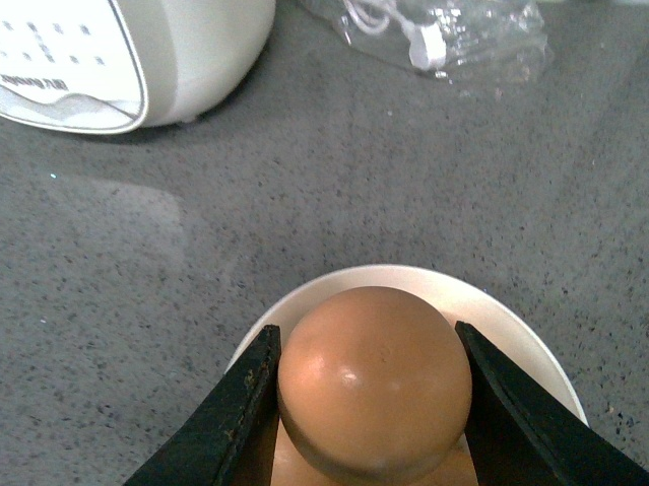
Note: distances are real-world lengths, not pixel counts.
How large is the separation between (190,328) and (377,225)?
115 millimetres

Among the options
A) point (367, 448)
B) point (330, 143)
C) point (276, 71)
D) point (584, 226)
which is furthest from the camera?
point (276, 71)

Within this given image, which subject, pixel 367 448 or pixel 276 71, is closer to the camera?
pixel 367 448

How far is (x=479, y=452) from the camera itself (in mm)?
80

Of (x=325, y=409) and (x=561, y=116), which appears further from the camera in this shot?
(x=561, y=116)

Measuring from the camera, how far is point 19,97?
25.2 cm

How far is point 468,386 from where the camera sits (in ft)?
0.258

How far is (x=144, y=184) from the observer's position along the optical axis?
0.868ft

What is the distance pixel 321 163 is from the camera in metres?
0.269

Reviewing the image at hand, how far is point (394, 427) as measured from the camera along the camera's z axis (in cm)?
7.2

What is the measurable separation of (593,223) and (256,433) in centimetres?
23.2

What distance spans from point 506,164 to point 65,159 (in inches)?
11.89

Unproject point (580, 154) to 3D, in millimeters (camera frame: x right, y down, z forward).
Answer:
(170, -59, 266)

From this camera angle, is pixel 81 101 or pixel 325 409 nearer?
pixel 325 409

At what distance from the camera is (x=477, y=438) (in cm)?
8.0

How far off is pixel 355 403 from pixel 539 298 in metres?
0.164

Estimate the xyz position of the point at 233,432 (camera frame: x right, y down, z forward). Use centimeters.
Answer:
(-1.5, 3.1, 6.6)

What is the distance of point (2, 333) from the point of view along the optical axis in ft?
0.662

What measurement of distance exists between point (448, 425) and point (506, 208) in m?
0.193

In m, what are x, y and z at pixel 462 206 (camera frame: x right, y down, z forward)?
(0.083, -0.022, 0.242)

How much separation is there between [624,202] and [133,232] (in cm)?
29.3

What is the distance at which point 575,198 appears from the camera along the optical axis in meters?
0.242

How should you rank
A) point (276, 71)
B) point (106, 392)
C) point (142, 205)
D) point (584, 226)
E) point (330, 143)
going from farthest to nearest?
1. point (276, 71)
2. point (330, 143)
3. point (142, 205)
4. point (584, 226)
5. point (106, 392)
